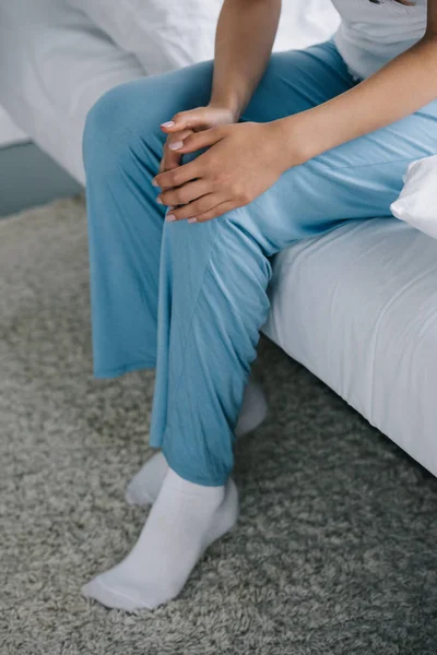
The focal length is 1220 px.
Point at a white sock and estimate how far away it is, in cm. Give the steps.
Position in the image: (167, 545)
Edge pixels: (110, 606), (229, 479)
Size in pixels = sqrt((229 - 110)^2 + (606 - 479)^2) = 174 px
Actual size: about 22.0 cm
Distance from the camera = focal length * actual size / size in pixels = 1220 * 22.0 / 174 = 154.3 cm
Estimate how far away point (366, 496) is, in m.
1.678
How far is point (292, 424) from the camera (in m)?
1.825
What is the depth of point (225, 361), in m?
1.479
